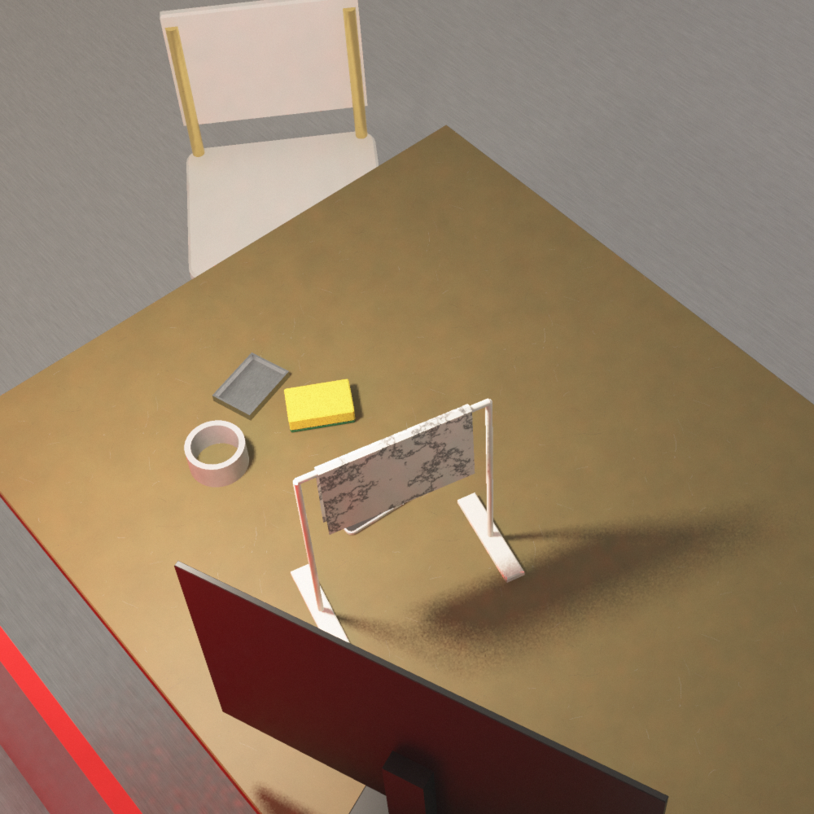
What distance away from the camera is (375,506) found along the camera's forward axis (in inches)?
79.24

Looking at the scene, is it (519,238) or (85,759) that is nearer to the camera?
(85,759)

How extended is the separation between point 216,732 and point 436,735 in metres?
0.530

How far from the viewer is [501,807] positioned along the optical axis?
1696 millimetres

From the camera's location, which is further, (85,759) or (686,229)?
(686,229)

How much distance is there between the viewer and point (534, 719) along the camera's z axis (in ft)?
6.735

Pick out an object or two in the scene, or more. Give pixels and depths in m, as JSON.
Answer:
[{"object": "sponge", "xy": [319, 405], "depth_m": 2.369}]

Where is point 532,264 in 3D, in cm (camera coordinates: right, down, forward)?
(21.8, -24.7, 257.5)

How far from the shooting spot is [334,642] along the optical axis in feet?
5.221

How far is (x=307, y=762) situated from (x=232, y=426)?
1.850 feet

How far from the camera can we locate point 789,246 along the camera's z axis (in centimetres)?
378.8

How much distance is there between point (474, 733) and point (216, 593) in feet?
1.072

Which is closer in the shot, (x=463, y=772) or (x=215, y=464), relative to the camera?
(x=463, y=772)

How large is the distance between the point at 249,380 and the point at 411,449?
565 mm

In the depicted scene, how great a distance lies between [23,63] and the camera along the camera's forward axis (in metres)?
4.392

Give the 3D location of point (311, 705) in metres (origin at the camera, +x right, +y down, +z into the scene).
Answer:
(-0.114, 0.355, 1.766)

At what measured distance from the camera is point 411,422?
7.802 feet

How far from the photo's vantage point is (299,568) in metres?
2.208
